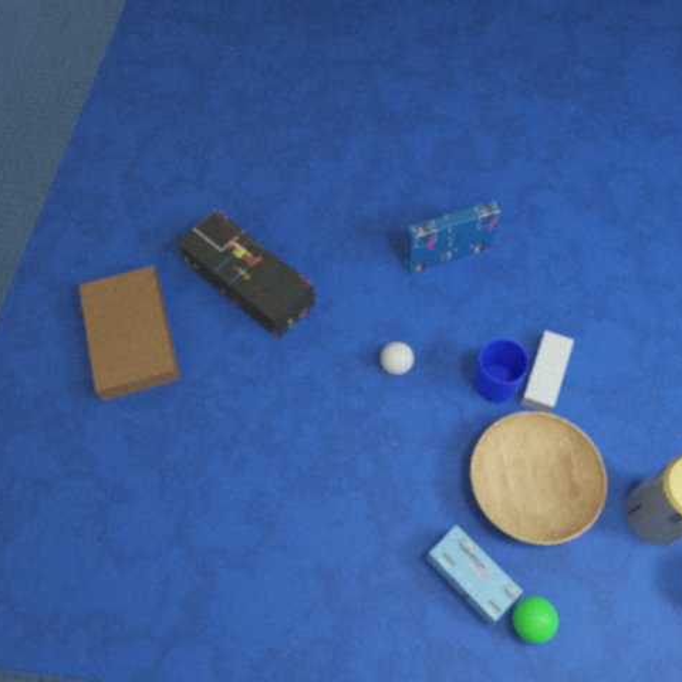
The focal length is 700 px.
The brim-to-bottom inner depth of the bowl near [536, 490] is 3.4 cm.
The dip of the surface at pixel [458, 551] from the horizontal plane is 0°.
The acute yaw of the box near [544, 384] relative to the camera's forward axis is 27°.
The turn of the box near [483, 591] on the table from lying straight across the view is 47°.
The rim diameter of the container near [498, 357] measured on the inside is 5.1 cm.
